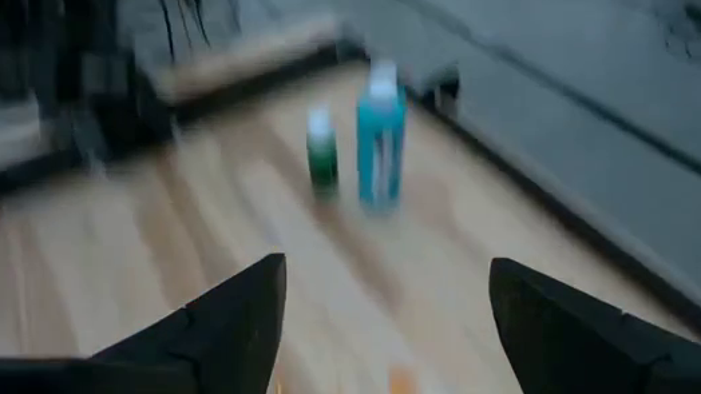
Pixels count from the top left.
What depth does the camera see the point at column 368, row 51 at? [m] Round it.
Its depth is about 0.70 metres.

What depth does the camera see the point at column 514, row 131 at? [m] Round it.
Its depth is about 1.94 metres.

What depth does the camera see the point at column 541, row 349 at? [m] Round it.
Its depth is about 0.08 metres.

